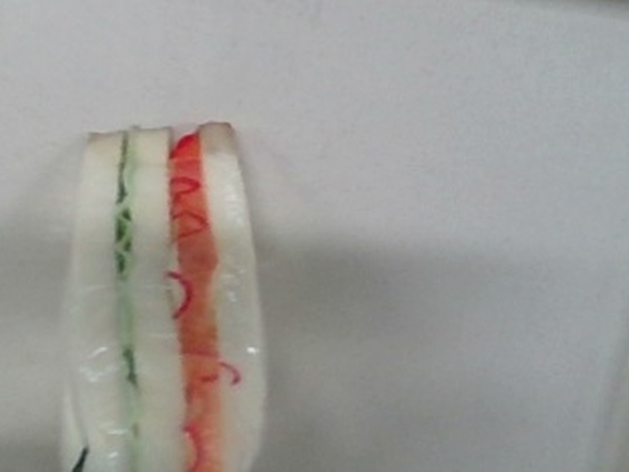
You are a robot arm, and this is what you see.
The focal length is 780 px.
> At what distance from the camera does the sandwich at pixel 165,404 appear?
19.4 centimeters
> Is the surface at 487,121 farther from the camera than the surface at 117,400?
yep
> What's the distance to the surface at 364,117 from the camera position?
26.2 centimeters
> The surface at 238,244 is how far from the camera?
22.3 centimeters
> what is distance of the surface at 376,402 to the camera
28.2 centimeters
